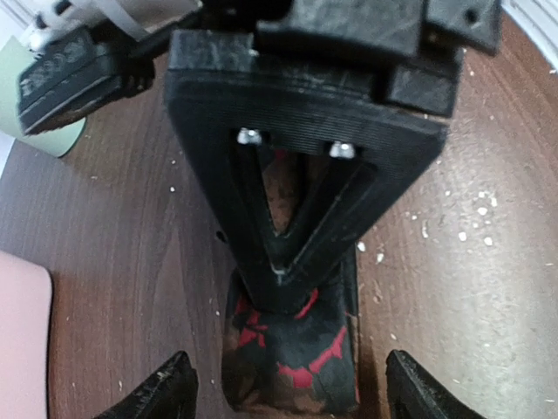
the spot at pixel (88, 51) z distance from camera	6.4cm
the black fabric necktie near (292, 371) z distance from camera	8.7cm
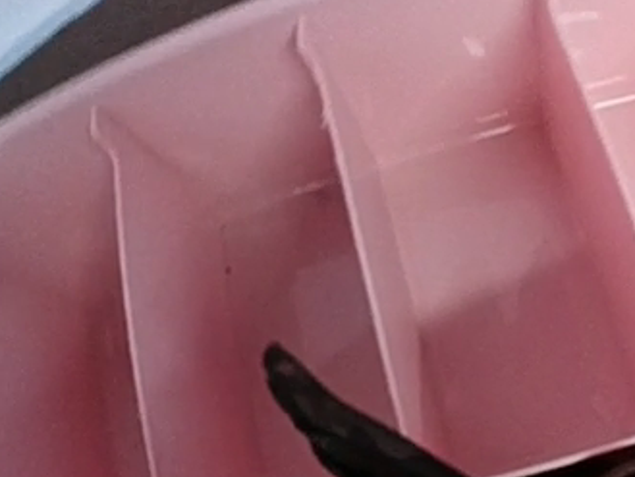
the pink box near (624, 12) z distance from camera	16.0cm
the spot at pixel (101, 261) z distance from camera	22.7cm
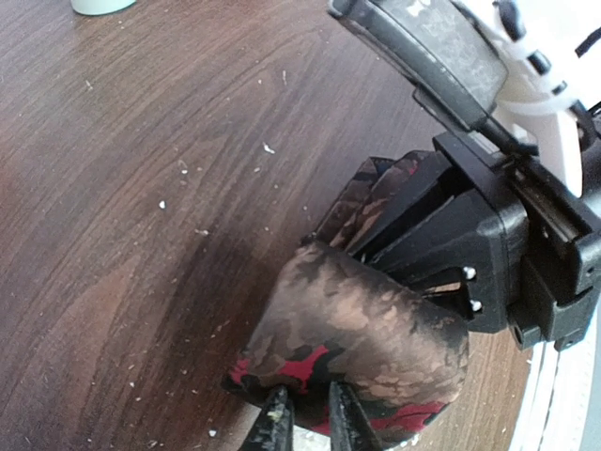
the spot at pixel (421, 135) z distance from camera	22.5cm
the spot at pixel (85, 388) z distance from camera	10.3cm
